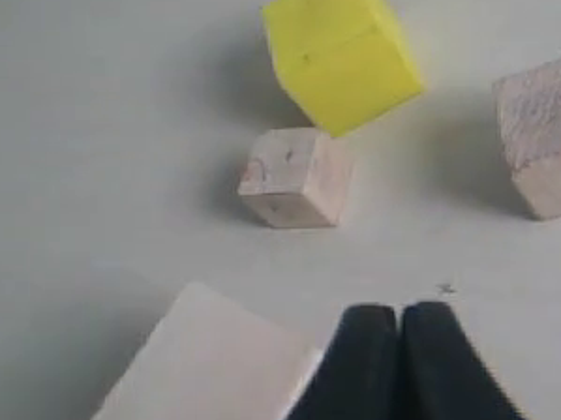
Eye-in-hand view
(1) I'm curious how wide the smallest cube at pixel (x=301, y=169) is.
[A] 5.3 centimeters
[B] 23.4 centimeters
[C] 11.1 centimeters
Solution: A
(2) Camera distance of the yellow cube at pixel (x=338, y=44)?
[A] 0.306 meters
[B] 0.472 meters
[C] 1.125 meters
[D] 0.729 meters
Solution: B
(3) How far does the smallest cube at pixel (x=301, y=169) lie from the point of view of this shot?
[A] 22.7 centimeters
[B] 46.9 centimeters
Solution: B
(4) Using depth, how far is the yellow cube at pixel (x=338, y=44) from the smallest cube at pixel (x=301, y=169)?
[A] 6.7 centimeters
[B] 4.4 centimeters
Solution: A
